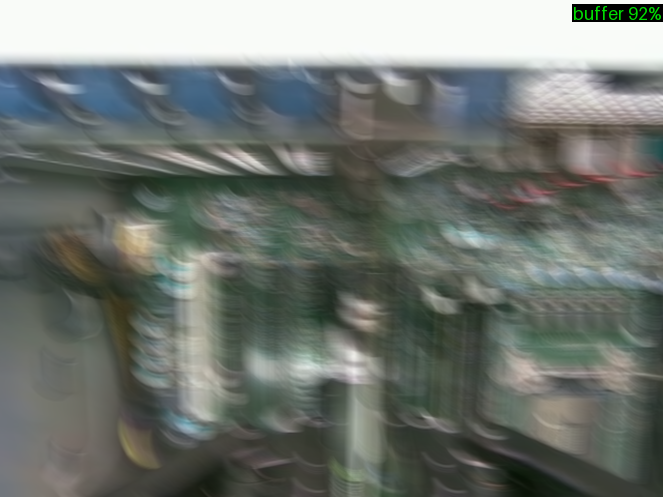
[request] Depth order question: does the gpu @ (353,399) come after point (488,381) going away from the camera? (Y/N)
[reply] N
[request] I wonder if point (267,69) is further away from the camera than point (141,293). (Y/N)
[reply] N
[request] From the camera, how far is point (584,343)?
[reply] 22.1 centimetres
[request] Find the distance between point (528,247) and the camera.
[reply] 21.5 centimetres
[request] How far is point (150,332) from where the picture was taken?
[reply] 21.0 centimetres
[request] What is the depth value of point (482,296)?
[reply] 19.9 centimetres
